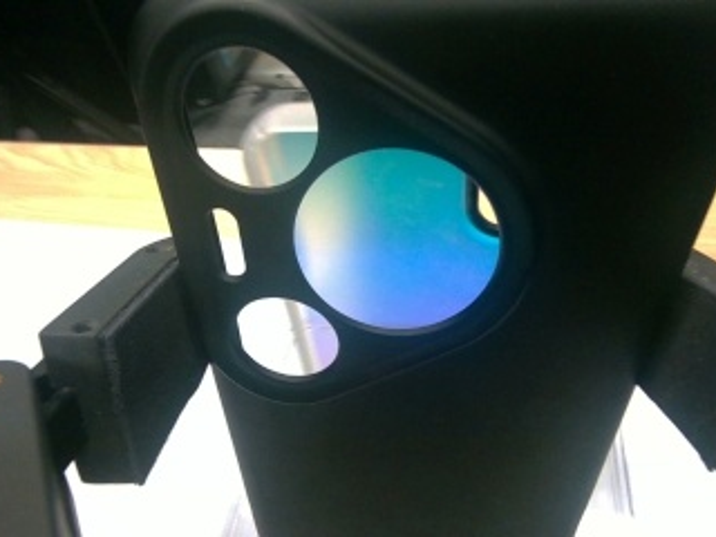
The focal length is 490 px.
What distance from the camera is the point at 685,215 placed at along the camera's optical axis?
7.1cm

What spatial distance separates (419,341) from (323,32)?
50 mm

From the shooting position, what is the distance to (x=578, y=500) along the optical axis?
0.10 metres

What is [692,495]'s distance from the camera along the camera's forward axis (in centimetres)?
16.6

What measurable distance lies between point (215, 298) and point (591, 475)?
0.270 ft

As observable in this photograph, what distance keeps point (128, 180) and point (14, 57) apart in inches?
45.72

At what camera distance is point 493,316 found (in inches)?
3.13

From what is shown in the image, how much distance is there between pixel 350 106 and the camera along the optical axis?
2.65 inches

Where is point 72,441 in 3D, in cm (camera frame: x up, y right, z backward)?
(-2.5, -4.1, -7.0)

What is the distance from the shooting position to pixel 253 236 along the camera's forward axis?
7.8 cm

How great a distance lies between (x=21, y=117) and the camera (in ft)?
4.31

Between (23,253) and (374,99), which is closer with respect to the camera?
(374,99)

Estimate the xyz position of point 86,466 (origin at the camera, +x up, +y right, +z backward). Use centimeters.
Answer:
(-3.0, -4.1, -7.4)

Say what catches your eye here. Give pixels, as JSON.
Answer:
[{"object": "black phone case", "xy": [459, 278]}]

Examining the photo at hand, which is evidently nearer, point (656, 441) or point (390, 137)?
point (390, 137)

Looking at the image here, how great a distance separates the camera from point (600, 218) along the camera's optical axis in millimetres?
71

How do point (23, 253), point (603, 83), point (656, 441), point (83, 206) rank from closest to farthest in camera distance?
1. point (603, 83)
2. point (656, 441)
3. point (23, 253)
4. point (83, 206)

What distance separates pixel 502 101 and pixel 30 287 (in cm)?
31.0
